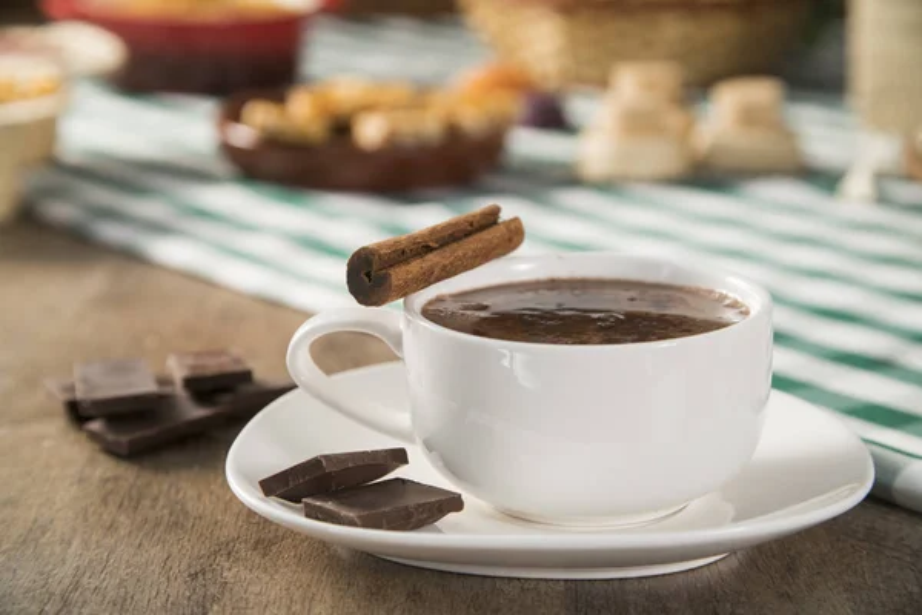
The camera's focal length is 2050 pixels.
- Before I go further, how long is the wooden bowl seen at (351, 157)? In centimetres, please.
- Approximately 12.0 cm.
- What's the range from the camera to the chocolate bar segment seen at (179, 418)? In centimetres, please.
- The depth is 59.2 cm.
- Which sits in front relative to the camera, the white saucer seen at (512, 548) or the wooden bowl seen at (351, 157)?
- Going with the white saucer.
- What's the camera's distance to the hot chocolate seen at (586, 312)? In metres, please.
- About 0.518 m.
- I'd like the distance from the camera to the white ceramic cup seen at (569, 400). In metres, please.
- It's 0.484 m away.
